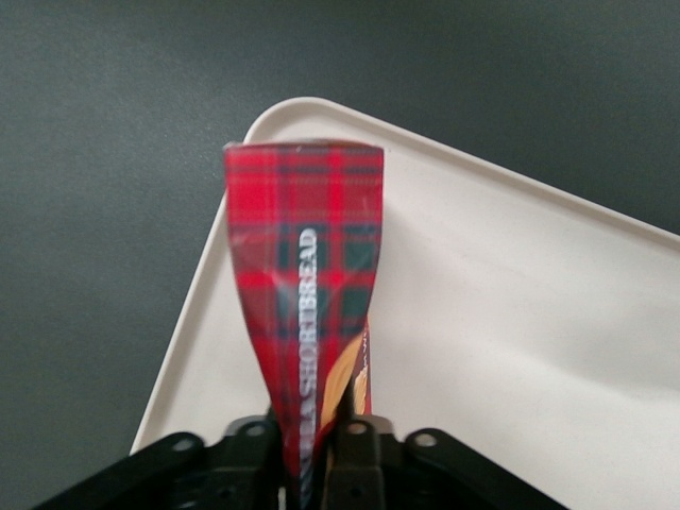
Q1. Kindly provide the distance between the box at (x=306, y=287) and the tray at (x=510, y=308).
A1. approximately 165 mm

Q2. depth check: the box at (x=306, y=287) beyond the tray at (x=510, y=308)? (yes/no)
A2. no

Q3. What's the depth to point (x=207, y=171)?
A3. approximately 222 mm

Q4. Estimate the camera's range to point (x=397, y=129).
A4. approximately 218 mm

